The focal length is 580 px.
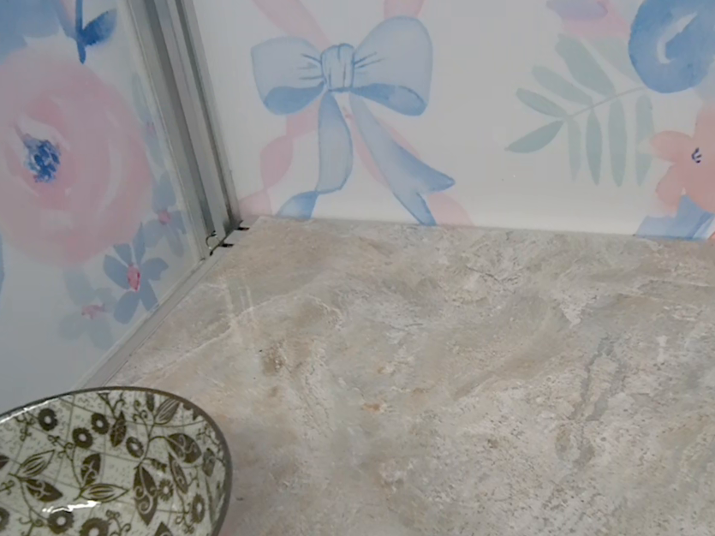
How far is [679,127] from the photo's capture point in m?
0.411

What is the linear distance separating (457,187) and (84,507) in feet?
1.149

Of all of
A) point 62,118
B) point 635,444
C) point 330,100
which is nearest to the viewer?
point 635,444

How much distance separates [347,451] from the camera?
0.263 m

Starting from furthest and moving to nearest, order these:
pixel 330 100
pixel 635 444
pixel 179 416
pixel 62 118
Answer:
pixel 330 100 > pixel 62 118 > pixel 635 444 > pixel 179 416

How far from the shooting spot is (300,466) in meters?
0.258

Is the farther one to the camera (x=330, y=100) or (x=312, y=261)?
(x=330, y=100)

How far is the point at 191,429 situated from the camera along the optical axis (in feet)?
0.681

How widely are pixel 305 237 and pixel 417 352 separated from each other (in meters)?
0.165

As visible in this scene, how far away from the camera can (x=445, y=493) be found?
0.235 meters

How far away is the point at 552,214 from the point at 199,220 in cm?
30.0

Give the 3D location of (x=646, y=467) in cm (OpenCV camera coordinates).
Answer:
(12.8, 8.2, 23.3)

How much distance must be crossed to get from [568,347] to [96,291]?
0.322m

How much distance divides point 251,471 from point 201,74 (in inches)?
13.17

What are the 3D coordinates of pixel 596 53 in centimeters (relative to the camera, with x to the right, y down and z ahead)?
(16.6, -13.4, 41.2)

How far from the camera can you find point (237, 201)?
54.8 cm

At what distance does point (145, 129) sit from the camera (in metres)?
0.480

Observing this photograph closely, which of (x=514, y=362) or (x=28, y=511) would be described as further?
(x=514, y=362)

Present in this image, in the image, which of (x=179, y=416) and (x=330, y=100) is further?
(x=330, y=100)

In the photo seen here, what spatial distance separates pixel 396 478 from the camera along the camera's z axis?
0.246m

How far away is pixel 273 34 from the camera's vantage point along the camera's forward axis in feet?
1.565

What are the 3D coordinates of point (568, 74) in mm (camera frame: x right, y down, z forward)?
(150, -123, 422)

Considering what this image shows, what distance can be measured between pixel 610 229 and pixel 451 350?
0.211 metres
